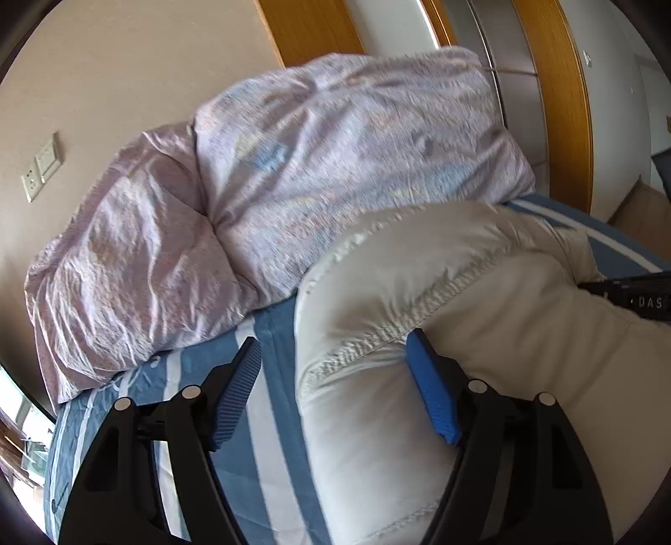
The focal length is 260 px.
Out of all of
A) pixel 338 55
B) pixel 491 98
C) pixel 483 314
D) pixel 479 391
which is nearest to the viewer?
pixel 479 391

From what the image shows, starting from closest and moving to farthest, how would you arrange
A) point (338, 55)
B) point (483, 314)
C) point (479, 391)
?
point (479, 391), point (483, 314), point (338, 55)

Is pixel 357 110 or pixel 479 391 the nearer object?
pixel 479 391

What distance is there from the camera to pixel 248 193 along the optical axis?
13.58 inches

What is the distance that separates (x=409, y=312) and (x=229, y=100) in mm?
370

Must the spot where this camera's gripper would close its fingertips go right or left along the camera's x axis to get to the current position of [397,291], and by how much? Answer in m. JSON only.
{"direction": "right", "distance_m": 0.032}

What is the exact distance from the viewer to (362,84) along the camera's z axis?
11.81 inches

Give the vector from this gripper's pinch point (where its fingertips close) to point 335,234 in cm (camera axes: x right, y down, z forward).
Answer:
(0.1, -8.3, 20.4)

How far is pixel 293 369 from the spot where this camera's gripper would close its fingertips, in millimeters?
152

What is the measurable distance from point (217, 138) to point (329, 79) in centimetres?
18.2

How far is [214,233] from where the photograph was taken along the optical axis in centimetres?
36.3

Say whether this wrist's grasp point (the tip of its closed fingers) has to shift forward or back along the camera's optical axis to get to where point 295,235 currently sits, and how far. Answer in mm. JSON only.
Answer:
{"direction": "forward", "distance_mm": 201}

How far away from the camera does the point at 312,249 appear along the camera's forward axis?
337mm

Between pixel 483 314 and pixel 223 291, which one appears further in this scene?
pixel 223 291

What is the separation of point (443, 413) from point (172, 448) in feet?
0.268

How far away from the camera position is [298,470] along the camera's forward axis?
16.4 cm

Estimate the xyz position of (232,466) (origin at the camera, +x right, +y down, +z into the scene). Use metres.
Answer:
(-0.094, 0.178, 0.174)

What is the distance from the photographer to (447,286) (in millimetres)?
121

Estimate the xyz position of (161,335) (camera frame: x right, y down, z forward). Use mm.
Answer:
(-248, 91, 304)

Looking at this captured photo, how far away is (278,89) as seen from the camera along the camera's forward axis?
29.4 cm

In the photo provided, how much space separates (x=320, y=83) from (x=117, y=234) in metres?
0.379

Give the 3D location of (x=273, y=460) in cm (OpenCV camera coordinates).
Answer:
(-5.2, 16.2, 17.6)

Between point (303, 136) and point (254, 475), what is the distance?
0.390 metres

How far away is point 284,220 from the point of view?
329 millimetres

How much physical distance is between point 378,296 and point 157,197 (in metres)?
0.336

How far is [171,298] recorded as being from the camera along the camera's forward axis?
0.297m
